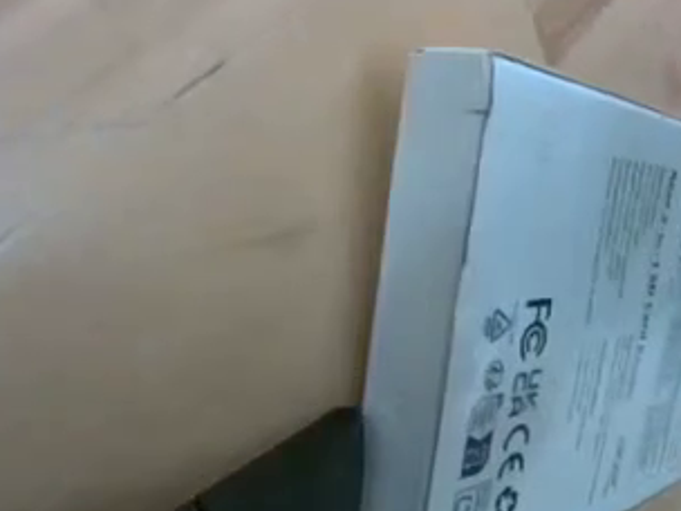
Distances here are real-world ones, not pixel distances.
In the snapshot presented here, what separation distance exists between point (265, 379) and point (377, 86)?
38 millimetres

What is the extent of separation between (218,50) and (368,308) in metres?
0.036

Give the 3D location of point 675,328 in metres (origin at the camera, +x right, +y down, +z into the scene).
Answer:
(0.061, 0.013, 0.123)

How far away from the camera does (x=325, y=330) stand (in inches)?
3.63

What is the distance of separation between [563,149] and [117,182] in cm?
5.1

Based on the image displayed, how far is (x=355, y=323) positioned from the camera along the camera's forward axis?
9.5 cm

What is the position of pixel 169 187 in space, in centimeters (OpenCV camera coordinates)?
(-1.7, -0.7, 7.7)

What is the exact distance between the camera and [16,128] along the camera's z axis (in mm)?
68

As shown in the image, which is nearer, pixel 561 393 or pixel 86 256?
pixel 86 256

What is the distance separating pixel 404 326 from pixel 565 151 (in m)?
0.030

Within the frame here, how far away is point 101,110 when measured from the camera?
0.236 ft

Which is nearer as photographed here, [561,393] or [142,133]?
[142,133]

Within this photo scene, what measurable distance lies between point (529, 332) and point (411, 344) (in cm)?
1.7

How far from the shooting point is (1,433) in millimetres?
70

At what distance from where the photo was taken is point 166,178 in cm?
7.7

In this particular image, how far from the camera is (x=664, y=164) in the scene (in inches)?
4.20

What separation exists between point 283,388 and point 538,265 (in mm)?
35

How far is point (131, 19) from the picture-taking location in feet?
0.238

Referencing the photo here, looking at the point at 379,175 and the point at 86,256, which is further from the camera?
the point at 379,175

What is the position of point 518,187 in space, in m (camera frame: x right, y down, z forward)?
(0.021, -0.008, 0.084)

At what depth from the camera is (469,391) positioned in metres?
0.085
